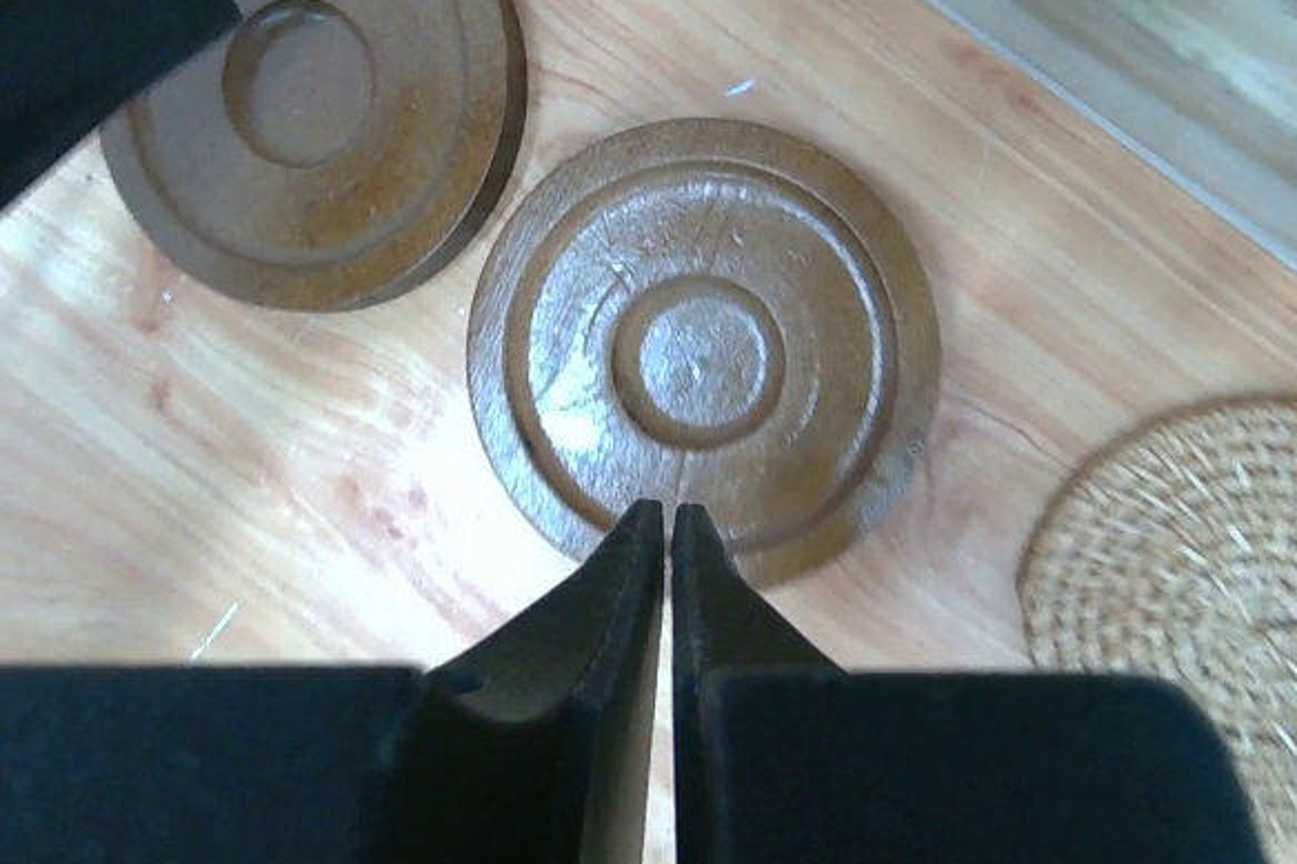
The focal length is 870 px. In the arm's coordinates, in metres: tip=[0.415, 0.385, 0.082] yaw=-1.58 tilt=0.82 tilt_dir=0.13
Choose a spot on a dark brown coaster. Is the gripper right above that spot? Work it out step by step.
Dark brown coaster: pixel (702, 327)
Spot straight below the gripper: (709, 484)
Error right in the picture ≈ -0.002 m
Error up in the picture ≈ 0.036 m
Picture right, in the arm's axes = (cos(yaw), sin(yaw)) = (cos(-1.58), sin(-1.58)) = (-0.009, -1.000)
Picture up, in the arm's axes = (-sin(yaw), cos(yaw)) = (1.000, -0.009)
Move = error right × picture right + error up × picture up = -0.002 × (-0.009, -1.000) + 0.036 × (1.000, -0.009) = (0.036, 0.002) m
New position = tip + move = (0.415, 0.385) + (0.036, 0.002) = (0.451, 0.387) m
Distance to move = √(0.036² + 0.002²) = 0.036 m
Lined up (within 0.02 m)? 0.036 ≥ 0.02, so no
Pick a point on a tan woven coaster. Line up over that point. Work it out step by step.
Tan woven coaster: pixel (1231, 556)
Spot straight below the gripper: (709, 484)
Error right in the picture ≈ 0.115 m
Error up in the picture ≈ -0.015 m
Picture right, in the arm's axes = (cos(yaw), sin(yaw)) = (cos(-1.58), sin(-1.58)) = (-0.009, -1.000)
Picture up, in the arm's axes = (-sin(yaw), cos(yaw)) = (1.000, -0.009)
Move = error right × picture right + error up × picture up = 0.115 × (-0.009, -1.000) + (-0.015) × (1.000, -0.009) = (-0.016, -0.115) m
New position = tip + move = (0.415, 0.385) + (-0.016, -0.115) = (0.399, 0.270) m
Distance to move = √((-0.016)² + (-0.115)²) = 0.116 m
Already lined up (within 0.02 m)? 0.116 ≥ 0.02, so no
